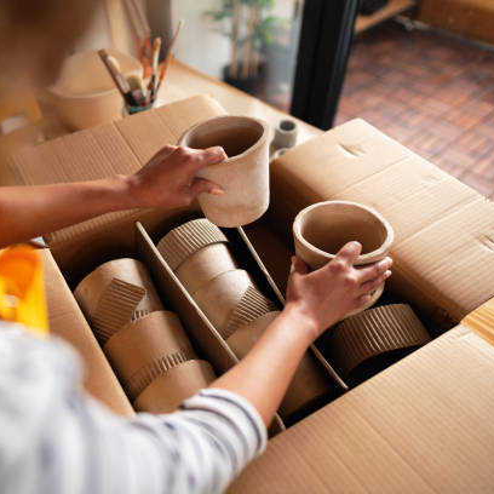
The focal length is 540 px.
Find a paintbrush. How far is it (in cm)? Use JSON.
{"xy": [170, 55], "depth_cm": 85.4}
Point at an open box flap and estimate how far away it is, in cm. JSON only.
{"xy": [109, 154], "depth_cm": 71.1}
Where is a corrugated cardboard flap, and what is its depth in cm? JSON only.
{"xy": [418, 212], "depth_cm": 59.3}
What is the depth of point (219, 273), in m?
0.60
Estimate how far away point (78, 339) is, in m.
0.53
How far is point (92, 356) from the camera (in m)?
0.52
